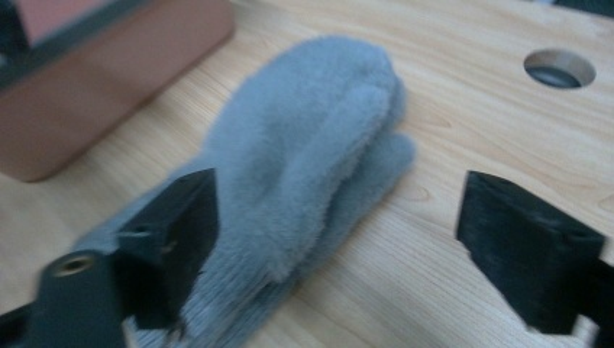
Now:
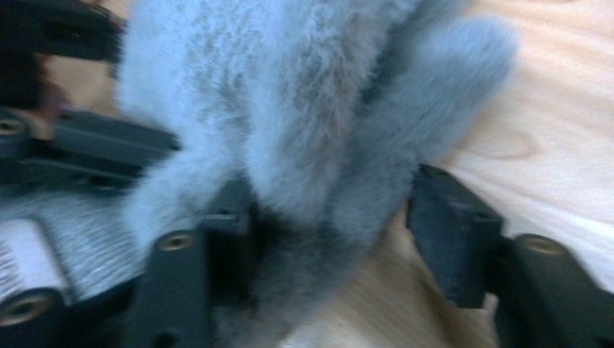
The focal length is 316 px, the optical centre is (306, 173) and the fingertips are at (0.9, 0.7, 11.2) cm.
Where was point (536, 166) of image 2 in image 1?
[431, 205]
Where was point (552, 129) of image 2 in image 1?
[437, 187]
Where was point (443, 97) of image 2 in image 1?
[385, 166]
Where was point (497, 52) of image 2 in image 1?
[409, 149]
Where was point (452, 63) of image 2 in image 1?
[387, 149]
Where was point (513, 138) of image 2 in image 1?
[418, 190]
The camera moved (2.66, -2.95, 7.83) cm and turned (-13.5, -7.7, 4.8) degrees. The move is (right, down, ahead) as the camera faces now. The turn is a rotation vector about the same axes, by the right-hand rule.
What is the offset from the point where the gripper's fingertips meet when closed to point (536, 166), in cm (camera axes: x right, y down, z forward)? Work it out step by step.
Match in image 1: (431, 205)
Lens distortion: small
With the camera's turn undone = (431, 205) rotated by (13.5, 7.7, -4.8) degrees = (484, 116)
Shift in x = 484 − 536 = -52 px
Pixels from centre = 484 − 306 = 178 px
Depth = (focal length × move right − pixels from centre × move ahead) ÷ shift = (316 × 2.66 − 178 × 7.83) ÷ (-52) = (840.56 − 1393.74) ÷ (-52) = -553.18 ÷ (-52) = 10.6 cm
Right of the camera = (x − centre x) × depth ÷ focal length = (536 − 306) × 10.6 ÷ 316 = 7.7 cm
Down from the camera = (y − centre y) × depth ÷ focal length = (166 − 173) × 10.6 ÷ 316 = -0.2 cm
Offset = (right, down, depth) − fingertips = (7.7, -0.2, 10.6) − (0.9, 0.7, 11.2) = (6.8, -0.9, -0.6) cm
Would the fingertips close on that exact spot? no
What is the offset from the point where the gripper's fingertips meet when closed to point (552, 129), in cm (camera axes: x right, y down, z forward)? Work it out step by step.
Match in image 1: (437, 187)
Lens distortion: small
With the camera's turn undone = (437, 187) rotated by (13.5, 7.7, -4.8) degrees = (491, 96)
Shift in x = 491 − 552 = -61 px
Pixels from centre = 491 − 306 = 185 px
Depth = (focal length × move right − pixels from centre × move ahead) ÷ shift = (316 × 2.66 − 185 × 7.83) ÷ (-61) = (840.56 − 1448.55) ÷ (-61) = -607.99 ÷ (-61) = 10.0 cm
Right of the camera = (x − centre x) × depth ÷ focal length = (552 − 306) × 10.0 ÷ 316 = 7.8 cm
Down from the camera = (y − centre y) × depth ÷ focal length = (129 − 173) × 10.0 ÷ 316 = -1.4 cm
Offset = (right, down, depth) − fingertips = (7.8, -1.4, 10.0) − (0.9, 0.7, 11.2) = (6.9, -2.1, -1.2) cm
Would the fingertips close on that exact spot? no
